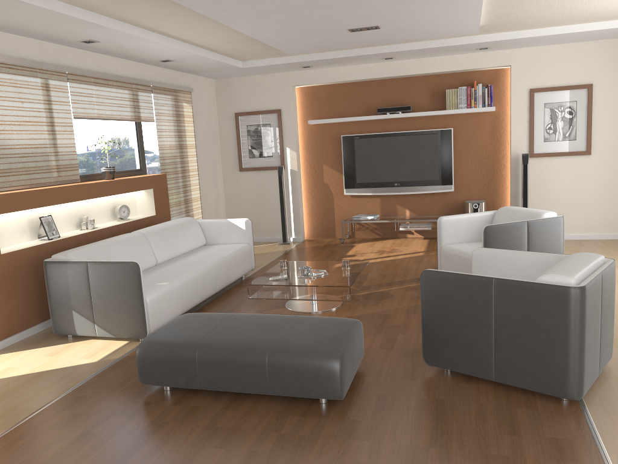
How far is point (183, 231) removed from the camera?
5.84 m

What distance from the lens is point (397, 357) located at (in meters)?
3.60

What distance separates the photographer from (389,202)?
26.1 feet

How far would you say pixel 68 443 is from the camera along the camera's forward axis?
2755mm

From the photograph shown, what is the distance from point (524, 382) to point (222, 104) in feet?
21.1

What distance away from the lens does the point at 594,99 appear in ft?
22.2

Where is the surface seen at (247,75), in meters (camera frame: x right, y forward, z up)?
(-0.92, 7.95, 2.32)

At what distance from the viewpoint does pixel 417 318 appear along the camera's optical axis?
4.35 metres

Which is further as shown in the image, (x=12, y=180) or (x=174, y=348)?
(x=12, y=180)

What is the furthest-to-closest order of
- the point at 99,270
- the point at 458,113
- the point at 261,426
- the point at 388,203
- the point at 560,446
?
the point at 388,203
the point at 458,113
the point at 99,270
the point at 261,426
the point at 560,446

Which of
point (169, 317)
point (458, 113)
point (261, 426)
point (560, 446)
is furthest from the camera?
point (458, 113)

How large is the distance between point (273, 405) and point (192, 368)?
517 mm

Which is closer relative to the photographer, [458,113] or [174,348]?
[174,348]

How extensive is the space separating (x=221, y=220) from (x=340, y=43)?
93.5 inches

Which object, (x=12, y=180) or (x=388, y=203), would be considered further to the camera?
(x=388, y=203)

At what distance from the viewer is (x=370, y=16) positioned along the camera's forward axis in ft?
15.2

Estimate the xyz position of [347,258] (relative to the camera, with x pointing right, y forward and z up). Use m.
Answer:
(0.49, 6.75, -0.34)

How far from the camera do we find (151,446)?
2.69 metres

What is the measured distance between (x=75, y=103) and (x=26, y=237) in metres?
1.38

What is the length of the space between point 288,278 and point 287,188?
3560 mm

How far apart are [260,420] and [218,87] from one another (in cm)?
626

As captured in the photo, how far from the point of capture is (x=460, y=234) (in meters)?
5.41

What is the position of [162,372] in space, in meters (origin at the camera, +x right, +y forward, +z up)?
(-0.87, 3.18, -0.83)
